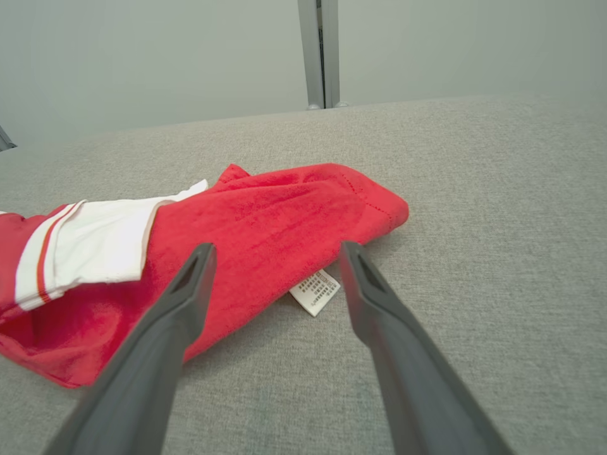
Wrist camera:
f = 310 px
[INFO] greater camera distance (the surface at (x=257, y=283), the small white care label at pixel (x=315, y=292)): The small white care label at pixel (x=315, y=292)
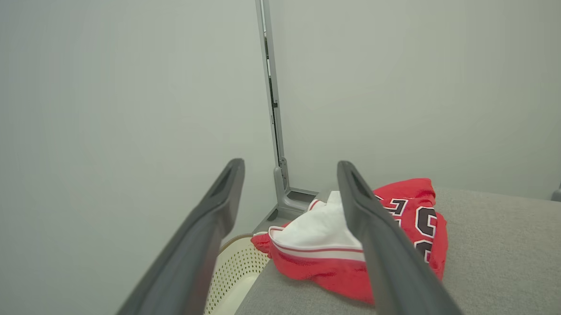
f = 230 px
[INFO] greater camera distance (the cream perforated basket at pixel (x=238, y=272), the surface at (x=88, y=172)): The cream perforated basket at pixel (x=238, y=272)
